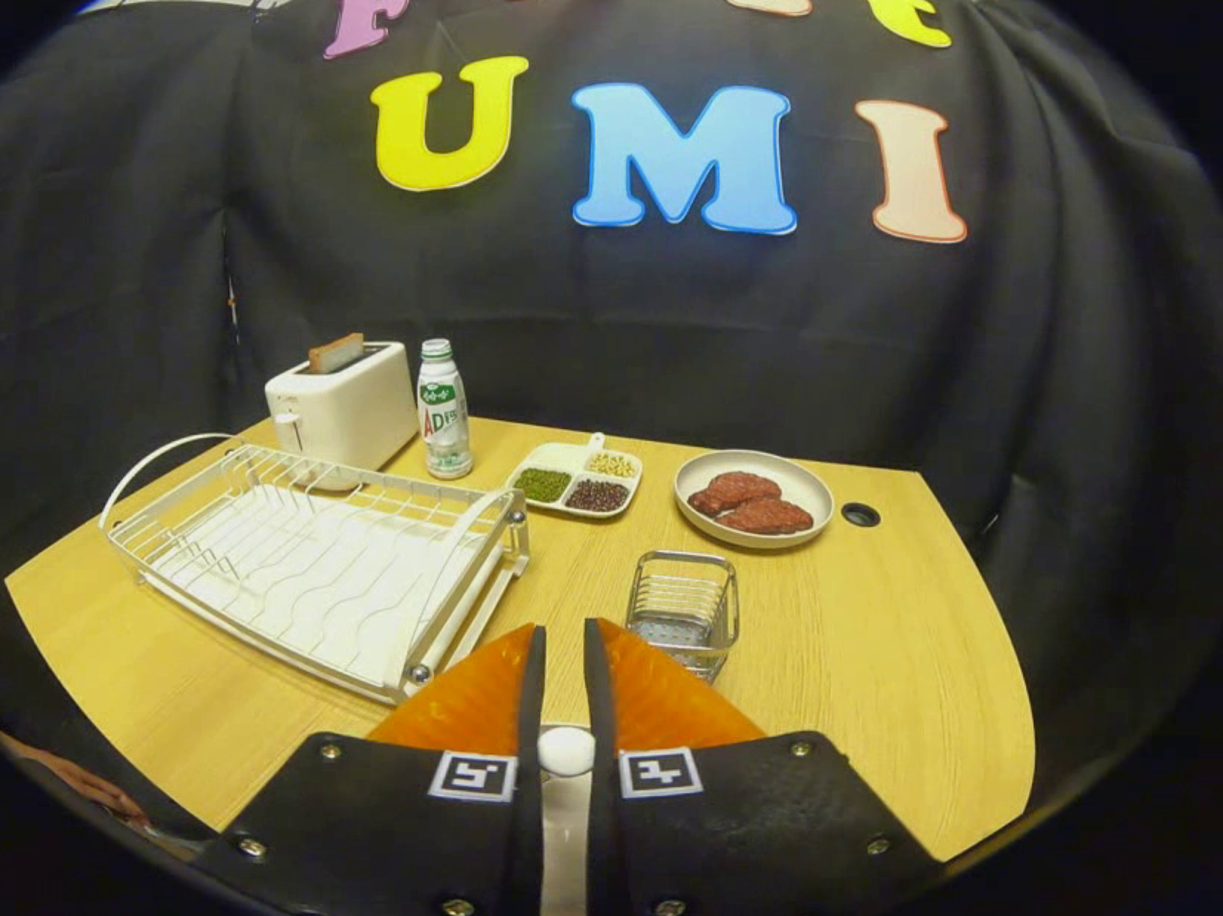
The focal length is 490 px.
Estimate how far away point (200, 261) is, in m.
0.76
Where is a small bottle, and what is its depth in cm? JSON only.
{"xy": [437, 388], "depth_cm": 56.4}
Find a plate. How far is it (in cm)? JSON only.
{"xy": [563, 458], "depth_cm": 66.5}
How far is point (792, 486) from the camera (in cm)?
59.1
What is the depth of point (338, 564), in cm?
42.4
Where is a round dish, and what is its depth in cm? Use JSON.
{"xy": [786, 472], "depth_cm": 61.1}
